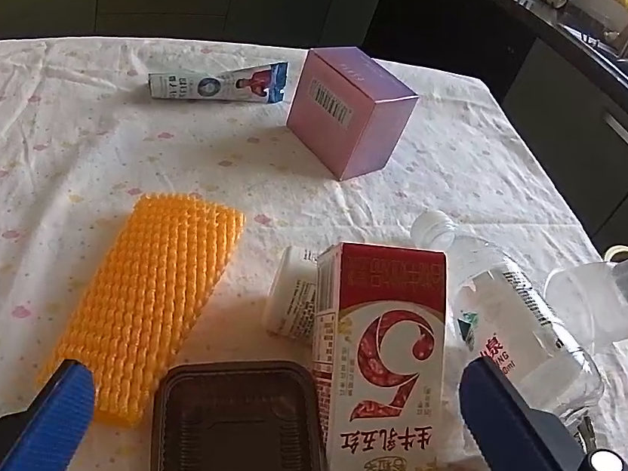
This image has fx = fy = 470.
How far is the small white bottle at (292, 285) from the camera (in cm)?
25.3
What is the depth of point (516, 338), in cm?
20.6
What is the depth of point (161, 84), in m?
0.36
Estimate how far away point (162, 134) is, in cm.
34.9
